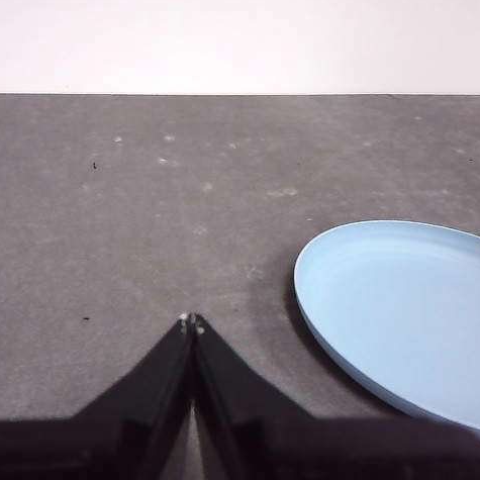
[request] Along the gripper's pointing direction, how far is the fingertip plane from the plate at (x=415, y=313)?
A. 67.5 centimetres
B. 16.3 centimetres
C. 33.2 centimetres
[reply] B. 16.3 centimetres
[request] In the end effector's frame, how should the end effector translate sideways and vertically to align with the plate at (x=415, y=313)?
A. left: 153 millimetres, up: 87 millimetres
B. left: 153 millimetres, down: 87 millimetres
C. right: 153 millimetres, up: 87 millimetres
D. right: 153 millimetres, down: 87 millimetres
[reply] D. right: 153 millimetres, down: 87 millimetres
